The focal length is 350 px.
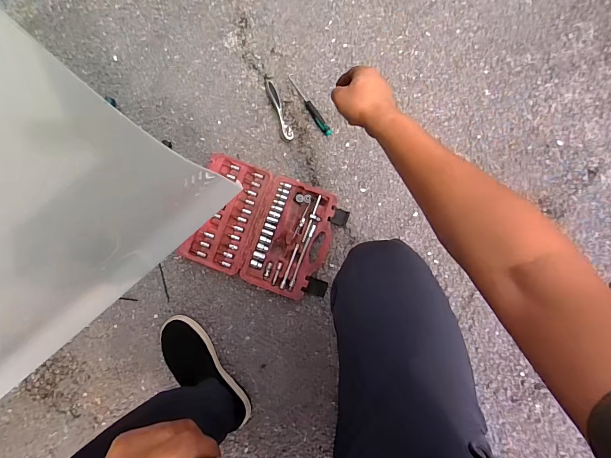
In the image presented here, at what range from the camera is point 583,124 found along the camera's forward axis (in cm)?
84.9

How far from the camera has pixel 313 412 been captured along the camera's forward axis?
31.77 inches

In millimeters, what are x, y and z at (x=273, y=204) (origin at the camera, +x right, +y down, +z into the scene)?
(-74, -55, 786)

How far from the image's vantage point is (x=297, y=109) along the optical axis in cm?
82.1

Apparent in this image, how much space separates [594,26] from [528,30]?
0.142m

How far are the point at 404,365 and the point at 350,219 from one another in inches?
14.03

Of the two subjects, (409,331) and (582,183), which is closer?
(409,331)

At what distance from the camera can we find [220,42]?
819 mm

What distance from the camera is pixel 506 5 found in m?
0.847

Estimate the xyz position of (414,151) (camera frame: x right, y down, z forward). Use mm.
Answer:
(118, -85, 406)

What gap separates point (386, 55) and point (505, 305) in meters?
0.675

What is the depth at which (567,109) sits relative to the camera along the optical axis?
2.775ft

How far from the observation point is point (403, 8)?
826 mm

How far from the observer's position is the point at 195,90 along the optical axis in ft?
2.688

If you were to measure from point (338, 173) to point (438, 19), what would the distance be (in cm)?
41.4

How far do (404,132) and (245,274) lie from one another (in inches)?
19.41

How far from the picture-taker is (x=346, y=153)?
0.819 meters

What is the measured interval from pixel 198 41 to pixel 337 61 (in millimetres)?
334

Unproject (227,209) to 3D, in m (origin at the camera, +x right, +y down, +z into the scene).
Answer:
(-0.179, -0.045, 0.794)

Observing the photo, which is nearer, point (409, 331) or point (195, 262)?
point (409, 331)

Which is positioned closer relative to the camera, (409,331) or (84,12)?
(409,331)
